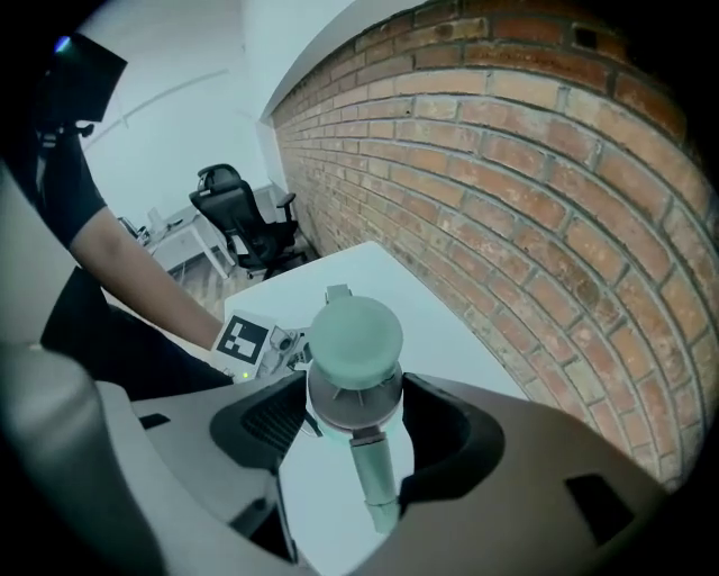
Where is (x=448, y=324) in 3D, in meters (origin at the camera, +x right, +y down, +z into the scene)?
(0.254, 0.084, 0.425)

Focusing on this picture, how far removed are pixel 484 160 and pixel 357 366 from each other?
385 millimetres

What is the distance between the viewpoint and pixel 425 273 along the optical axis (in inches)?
19.50

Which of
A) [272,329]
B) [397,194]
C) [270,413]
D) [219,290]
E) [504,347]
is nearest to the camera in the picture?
[270,413]

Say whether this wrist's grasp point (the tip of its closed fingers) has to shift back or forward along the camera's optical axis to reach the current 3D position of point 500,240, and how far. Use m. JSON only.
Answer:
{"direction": "forward", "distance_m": 0.154}

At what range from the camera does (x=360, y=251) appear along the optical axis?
0.630 metres

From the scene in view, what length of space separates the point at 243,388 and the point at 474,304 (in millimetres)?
465

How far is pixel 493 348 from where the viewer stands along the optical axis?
0.353 m

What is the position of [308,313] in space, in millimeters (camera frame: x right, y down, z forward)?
(-133, 55, 467)

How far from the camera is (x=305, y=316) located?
1.509 feet

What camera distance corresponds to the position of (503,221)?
239 mm

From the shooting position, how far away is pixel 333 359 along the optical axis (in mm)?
62

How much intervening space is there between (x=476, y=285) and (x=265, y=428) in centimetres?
44.0

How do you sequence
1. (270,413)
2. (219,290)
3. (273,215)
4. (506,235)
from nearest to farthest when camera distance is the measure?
(270,413)
(506,235)
(219,290)
(273,215)

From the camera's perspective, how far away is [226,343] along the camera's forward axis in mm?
174

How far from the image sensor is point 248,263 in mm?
1231

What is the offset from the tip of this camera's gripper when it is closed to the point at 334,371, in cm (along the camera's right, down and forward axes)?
(-0.1, -2.4, -4.7)

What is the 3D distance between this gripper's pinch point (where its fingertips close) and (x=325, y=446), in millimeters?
303

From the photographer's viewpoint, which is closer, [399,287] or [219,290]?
[399,287]

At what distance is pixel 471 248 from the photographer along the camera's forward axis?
32.6cm

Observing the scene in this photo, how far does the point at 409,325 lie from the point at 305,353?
0.948 ft

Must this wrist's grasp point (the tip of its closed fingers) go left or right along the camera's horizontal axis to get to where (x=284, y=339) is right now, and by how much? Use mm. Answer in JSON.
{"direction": "left", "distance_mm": 91}

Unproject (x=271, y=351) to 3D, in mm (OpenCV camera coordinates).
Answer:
(-113, 78, 209)

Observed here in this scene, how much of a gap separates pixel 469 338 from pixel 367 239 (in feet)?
1.766

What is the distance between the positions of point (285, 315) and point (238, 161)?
7.167 feet

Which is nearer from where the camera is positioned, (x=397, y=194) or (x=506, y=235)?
(x=506, y=235)

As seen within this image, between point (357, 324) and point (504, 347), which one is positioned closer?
point (357, 324)
